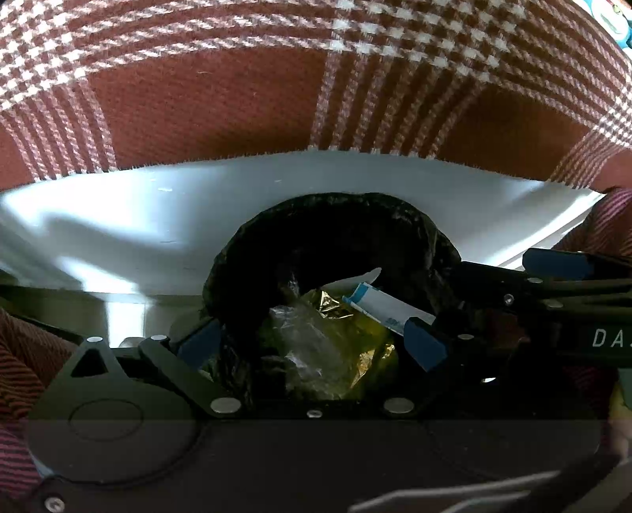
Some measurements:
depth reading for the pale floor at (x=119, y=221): 32.1 cm
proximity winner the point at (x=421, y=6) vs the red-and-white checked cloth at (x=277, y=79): the point at (x=421, y=6)
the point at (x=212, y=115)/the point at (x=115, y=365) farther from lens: the point at (x=212, y=115)
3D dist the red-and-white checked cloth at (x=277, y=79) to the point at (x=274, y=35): 2.6 cm
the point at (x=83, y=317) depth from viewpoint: 58.2 cm
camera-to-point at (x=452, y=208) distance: 32.0 cm
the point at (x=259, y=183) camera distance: 27.6 cm
